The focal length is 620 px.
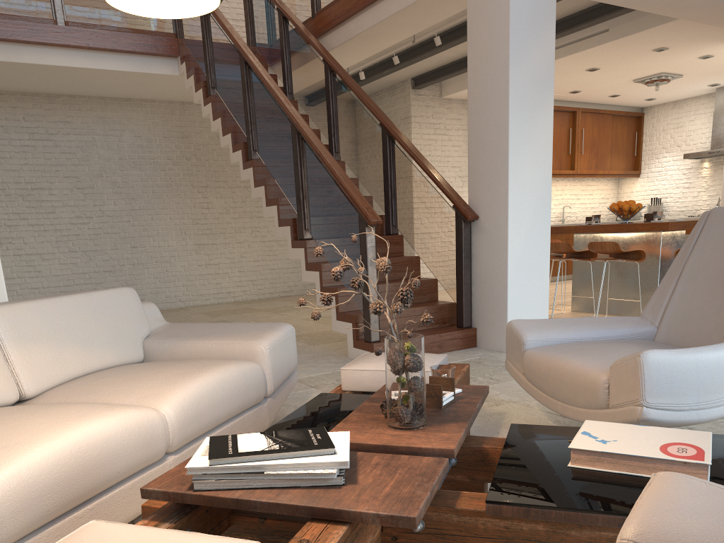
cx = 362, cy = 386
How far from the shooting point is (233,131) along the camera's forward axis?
6184mm

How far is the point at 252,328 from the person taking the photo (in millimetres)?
3185

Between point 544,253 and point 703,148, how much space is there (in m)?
7.21

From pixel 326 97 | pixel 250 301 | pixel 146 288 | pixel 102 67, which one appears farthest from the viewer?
pixel 250 301

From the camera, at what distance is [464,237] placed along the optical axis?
4.86 m

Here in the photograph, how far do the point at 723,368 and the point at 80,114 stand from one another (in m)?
8.46

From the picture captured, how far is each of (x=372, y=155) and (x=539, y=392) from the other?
12.6 ft

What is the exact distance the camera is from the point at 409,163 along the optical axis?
5339 mm

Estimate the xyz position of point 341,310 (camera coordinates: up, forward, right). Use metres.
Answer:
(0.60, 4.92, -0.17)

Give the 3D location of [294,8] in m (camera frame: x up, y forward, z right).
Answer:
(4.41, 7.18, -0.79)

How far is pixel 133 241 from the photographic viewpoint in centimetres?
869

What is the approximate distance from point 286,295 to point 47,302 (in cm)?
746

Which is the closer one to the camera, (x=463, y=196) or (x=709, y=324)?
(x=709, y=324)

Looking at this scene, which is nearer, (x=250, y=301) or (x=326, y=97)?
(x=326, y=97)

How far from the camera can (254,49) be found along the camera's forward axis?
7568 mm

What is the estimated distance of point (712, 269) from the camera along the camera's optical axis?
2645mm

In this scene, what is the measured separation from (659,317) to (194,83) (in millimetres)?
6004

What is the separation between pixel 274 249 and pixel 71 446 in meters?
8.33

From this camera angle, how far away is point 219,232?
930 centimetres

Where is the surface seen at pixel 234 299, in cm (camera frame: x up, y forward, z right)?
(135, 960, -199)

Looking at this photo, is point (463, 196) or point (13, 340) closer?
point (13, 340)

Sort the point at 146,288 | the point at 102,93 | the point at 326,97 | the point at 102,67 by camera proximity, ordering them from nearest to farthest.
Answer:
the point at 326,97, the point at 102,67, the point at 102,93, the point at 146,288

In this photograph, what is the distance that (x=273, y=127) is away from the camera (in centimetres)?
547
